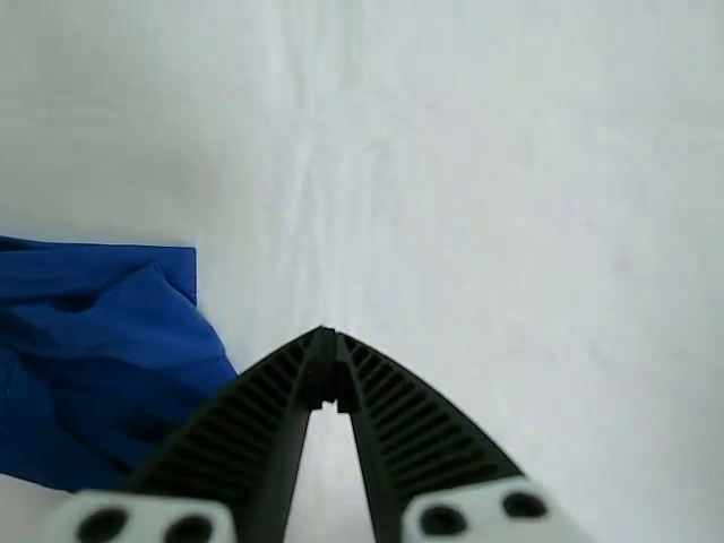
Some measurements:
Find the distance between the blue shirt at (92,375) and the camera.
Approx. 20.0 cm
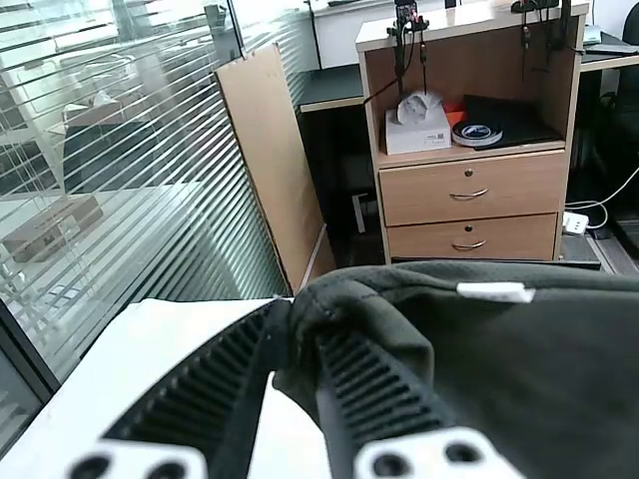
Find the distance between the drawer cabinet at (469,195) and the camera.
Approx. 163.3 cm
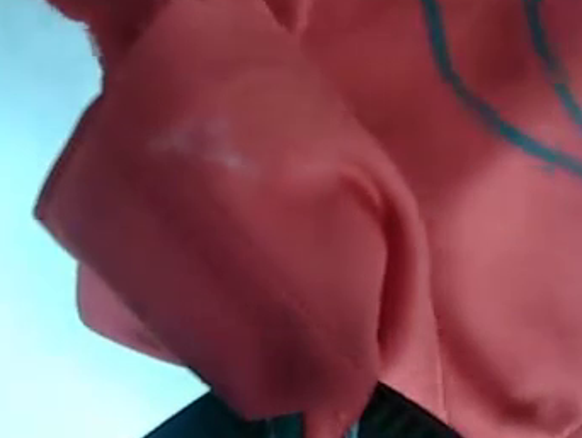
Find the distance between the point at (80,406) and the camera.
Approx. 18.6 cm
